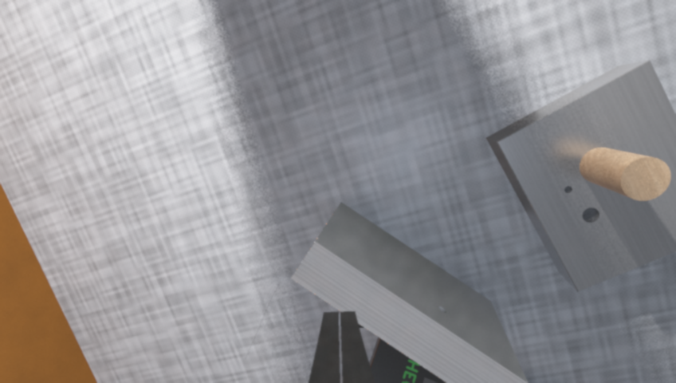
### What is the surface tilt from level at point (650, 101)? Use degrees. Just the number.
0

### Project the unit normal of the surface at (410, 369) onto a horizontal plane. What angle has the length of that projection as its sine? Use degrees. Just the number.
29

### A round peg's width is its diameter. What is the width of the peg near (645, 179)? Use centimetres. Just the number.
2

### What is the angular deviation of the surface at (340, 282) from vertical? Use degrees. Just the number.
90

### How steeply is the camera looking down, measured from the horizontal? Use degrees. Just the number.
74

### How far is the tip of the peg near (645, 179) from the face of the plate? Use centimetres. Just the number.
4

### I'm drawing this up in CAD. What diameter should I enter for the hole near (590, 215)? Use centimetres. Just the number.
1

